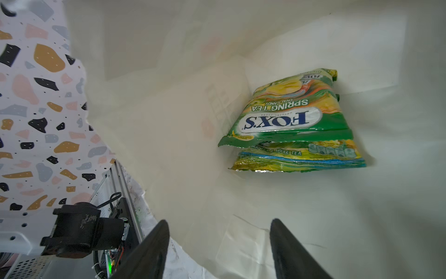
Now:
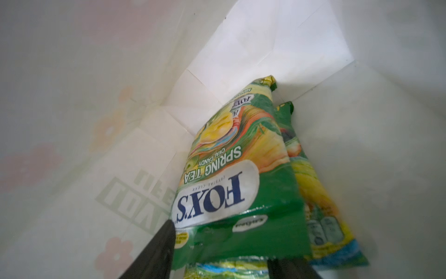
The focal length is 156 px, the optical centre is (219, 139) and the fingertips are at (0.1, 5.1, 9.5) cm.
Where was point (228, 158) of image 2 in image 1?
[296, 104]
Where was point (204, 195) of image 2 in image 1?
[272, 119]
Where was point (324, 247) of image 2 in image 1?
[343, 158]
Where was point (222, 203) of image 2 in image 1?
[288, 123]
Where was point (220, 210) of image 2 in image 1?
[286, 126]
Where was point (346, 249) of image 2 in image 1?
[355, 160]
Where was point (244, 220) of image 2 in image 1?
[307, 130]
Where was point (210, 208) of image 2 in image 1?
[278, 124]
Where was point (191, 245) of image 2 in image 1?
[258, 139]
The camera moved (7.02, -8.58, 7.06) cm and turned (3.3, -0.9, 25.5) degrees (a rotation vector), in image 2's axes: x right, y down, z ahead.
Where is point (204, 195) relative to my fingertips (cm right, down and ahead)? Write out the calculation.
Match in image 1: (272, 119)
Lens distortion: small
Without the rotation = (272, 119) rotated by (-3.3, 0.9, -25.5) degrees = (262, 106)
Disparity in y = 106 - 195 = -89 px
Pixels from centre = 106 - 139 = -33 px
Depth = (focal length * move down - pixels from centre * move ahead) / disparity = (156 * (-8.58) - (-33) * 7.06) / (-89) = (-1338.48 - (-232.98)) / (-89) = -1105.5 / (-89) = 12.4 cm
Right of the camera: about -1.2 cm
Down from the camera: about 4.2 cm
From the fingertips = (right, down, depth) - fingertips = (-1.2, 4.2, 12.4) - (0.1, 5.1, 9.5) = (-1.3, -0.9, 2.9) cm
Between the fingers? no
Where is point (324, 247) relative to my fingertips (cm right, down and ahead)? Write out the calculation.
Match in image 1: (343, 158)
Lens distortion: small
Without the rotation = (343, 158) rotated by (-3.3, 0.9, -25.5) degrees = (345, 111)
Disparity in y = 111 - 247 = -136 px
Pixels from centre = 111 - 139 = -28 px
Depth = (focal length * move down - pixels from centre * move ahead) / disparity = (156 * (-8.58) - (-28) * 7.06) / (-136) = (-1338.48 - (-197.68)) / (-136) = -1140.8 / (-136) = 8.4 cm
Right of the camera: about 5.7 cm
Down from the camera: about 5.4 cm
From the fingertips = (right, down, depth) - fingertips = (5.7, 5.4, 8.4) - (0.1, 5.1, 9.5) = (5.6, 0.3, -1.1) cm
Between the fingers? no
